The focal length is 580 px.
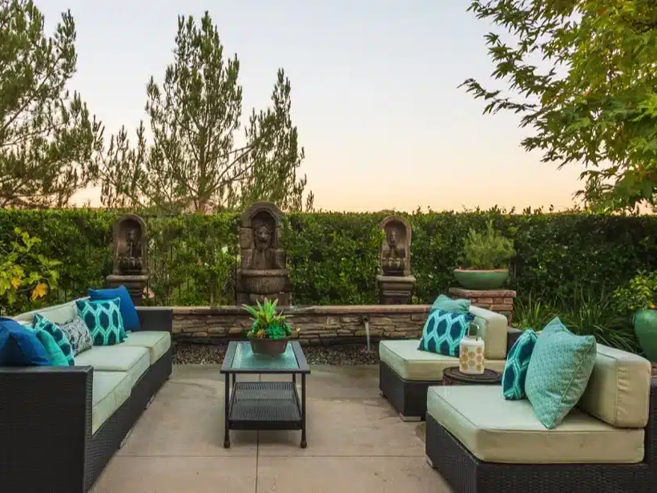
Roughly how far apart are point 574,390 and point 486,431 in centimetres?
42

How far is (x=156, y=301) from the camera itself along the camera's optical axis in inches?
278

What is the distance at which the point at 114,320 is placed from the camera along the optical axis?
440 cm

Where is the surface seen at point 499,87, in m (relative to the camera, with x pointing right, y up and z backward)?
(2.36, 2.21, -8.27)

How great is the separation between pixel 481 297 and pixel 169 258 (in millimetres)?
3759

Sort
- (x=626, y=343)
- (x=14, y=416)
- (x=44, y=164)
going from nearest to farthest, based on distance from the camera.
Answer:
(x=14, y=416)
(x=626, y=343)
(x=44, y=164)

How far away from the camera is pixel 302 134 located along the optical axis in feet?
33.3

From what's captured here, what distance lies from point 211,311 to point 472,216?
11.3ft

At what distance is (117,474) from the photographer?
2858mm

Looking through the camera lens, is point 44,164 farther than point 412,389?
Yes

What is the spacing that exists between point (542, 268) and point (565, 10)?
13.2ft

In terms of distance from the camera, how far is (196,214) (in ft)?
23.7

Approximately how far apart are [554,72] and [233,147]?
17.5ft

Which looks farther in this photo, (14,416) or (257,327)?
(257,327)

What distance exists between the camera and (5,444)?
240cm

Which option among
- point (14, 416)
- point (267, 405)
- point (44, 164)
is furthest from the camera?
point (44, 164)

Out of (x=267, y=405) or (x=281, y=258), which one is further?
(x=281, y=258)

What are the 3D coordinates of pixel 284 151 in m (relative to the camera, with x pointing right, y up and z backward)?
(-0.80, 1.67, -10.18)

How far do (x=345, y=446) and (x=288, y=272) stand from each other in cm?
381

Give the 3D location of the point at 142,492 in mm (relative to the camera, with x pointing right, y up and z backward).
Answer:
(-875, -1155, -2650)

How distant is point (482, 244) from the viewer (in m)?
7.02

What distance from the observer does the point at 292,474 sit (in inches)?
116

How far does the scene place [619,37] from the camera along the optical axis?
6.59 m
